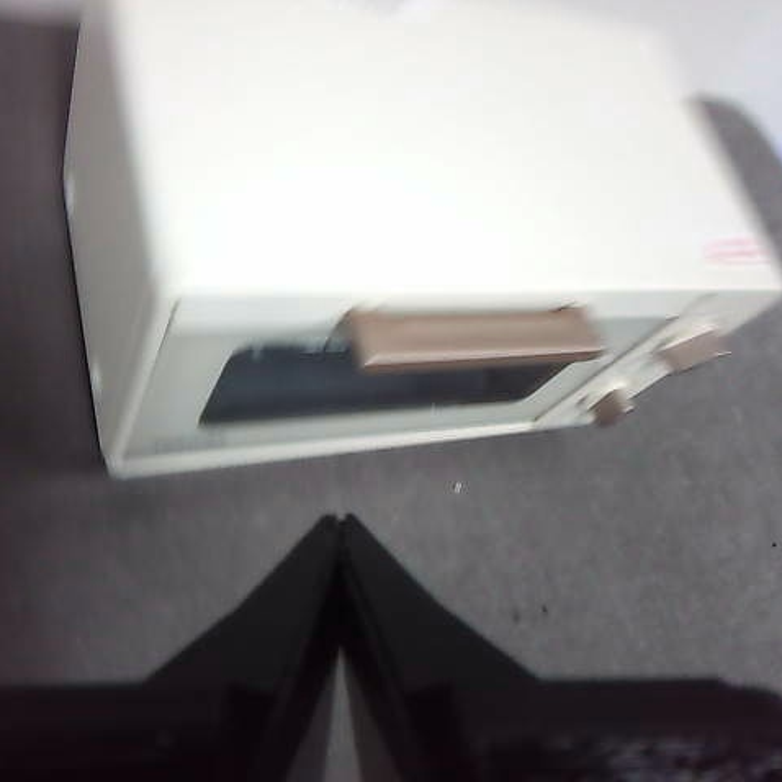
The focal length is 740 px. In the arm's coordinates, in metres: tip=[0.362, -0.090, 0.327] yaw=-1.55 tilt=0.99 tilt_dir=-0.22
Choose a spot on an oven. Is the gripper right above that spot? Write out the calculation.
Oven: pixel (408, 179)
Spot straight below the gripper: below the picture
Error right in the picture: about 0.069 m
Error up in the picture: about 0.229 m
Picture right, in the arm's axes = (cos(yaw), sin(yaw)) = (cos(-1.55), sin(-1.55)) = (0.021, -1.000)
Picture up, in the arm's axes = (-sin(yaw), cos(yaw)) = (1.000, 0.021)
Move = error right * picture right + error up * picture up = 0.069 * (0.021, -1.000) + 0.229 * (1.000, 0.021) = (0.230, -0.064) m
New position = tip + move = (0.362, -0.090) + (0.230, -0.064) = (0.592, -0.154) m
Distance to move = sqrt(0.230^2 + (-0.064)^2) = 0.239 m
Lined up (within 0.02 m)? 0.239 >= 0.02, so no
